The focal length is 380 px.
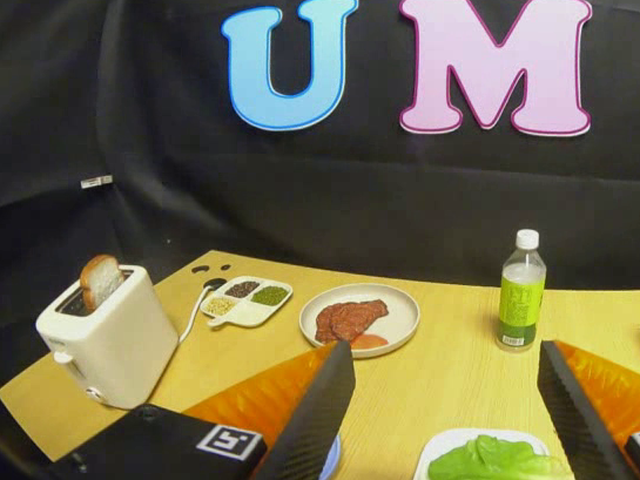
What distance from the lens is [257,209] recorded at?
948mm

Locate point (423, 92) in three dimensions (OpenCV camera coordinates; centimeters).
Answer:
(17.9, -31.6, 64.9)

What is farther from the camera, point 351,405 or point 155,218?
point 155,218

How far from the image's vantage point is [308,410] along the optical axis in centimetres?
10.7

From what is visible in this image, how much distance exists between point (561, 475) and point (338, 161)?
2.392 ft

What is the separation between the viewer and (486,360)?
0.504 m

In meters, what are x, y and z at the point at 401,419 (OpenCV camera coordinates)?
(0.081, 0.263, 0.434)

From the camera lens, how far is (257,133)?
2.798 feet

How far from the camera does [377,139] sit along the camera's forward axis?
0.731 metres

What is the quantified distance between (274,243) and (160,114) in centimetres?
53.0

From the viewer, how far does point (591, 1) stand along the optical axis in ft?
1.426

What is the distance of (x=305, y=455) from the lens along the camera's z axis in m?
0.096

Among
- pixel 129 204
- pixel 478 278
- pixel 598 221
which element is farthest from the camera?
pixel 129 204

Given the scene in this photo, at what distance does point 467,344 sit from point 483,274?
0.262 m

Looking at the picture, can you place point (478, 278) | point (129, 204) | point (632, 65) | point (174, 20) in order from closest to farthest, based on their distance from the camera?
point (632, 65)
point (478, 278)
point (174, 20)
point (129, 204)

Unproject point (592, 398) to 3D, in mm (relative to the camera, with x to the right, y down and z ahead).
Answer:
(74, 59, 85)

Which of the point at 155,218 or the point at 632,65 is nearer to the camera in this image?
the point at 632,65

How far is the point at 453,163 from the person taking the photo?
2.252 feet

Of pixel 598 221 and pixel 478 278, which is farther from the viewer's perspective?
pixel 478 278

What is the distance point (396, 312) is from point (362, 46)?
1.910 ft

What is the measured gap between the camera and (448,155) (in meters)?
0.684

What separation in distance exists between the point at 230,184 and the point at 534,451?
2.901ft

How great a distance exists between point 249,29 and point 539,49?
629 mm
